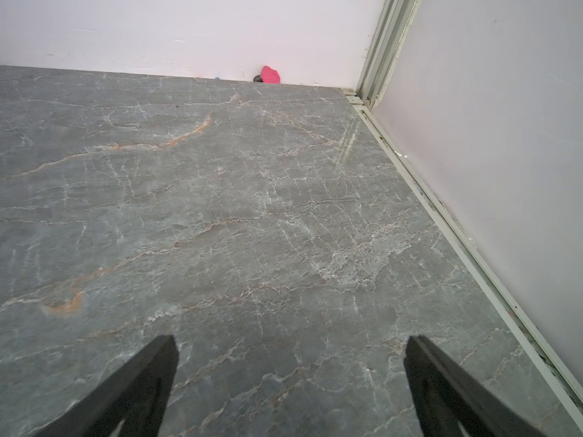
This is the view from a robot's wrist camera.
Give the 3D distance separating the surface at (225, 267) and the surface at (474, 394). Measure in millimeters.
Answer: roughly 155 mm
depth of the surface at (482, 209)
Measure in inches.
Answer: roughly 11.4 in
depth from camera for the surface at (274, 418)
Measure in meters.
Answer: roughly 0.138 m
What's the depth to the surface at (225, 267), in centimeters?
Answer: roughly 18.6 cm
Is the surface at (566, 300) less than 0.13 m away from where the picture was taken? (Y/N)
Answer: N
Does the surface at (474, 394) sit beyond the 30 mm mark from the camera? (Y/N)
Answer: Y
